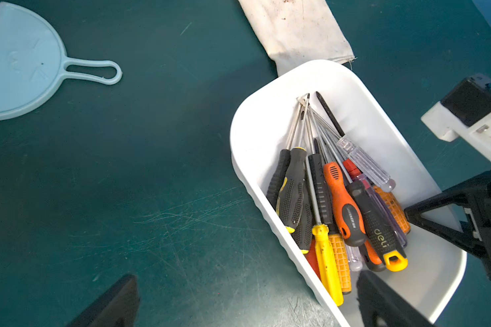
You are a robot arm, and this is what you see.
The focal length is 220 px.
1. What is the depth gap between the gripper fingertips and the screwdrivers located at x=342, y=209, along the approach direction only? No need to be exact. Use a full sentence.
The approach-axis offset between the TCP and the screwdrivers located at x=342, y=209 is 11cm.
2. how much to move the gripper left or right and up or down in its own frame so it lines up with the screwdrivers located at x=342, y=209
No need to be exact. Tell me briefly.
It's 10cm right and 8cm down.
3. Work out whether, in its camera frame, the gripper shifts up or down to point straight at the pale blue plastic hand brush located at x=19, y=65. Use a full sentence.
Per the wrist feed, pointing the jaws at the pale blue plastic hand brush located at x=19, y=65 needs a move up.
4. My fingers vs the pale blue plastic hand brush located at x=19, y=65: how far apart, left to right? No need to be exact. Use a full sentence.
The lateral shift required before the jaws line up with the pale blue plastic hand brush located at x=19, y=65 is 22cm left.
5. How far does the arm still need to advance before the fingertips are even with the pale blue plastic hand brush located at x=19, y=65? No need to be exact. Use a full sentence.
Projected onto the approach axis, the distance from the fingertips to the pale blue plastic hand brush located at x=19, y=65 comes to 16cm.
